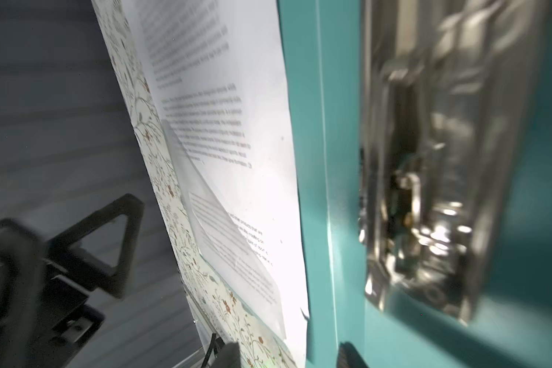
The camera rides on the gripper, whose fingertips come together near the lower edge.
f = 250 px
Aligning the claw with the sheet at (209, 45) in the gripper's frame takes 40 millimetres to the left and 104 millimetres up.
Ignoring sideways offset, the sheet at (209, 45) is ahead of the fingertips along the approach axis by 97 millimetres.
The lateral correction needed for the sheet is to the left.
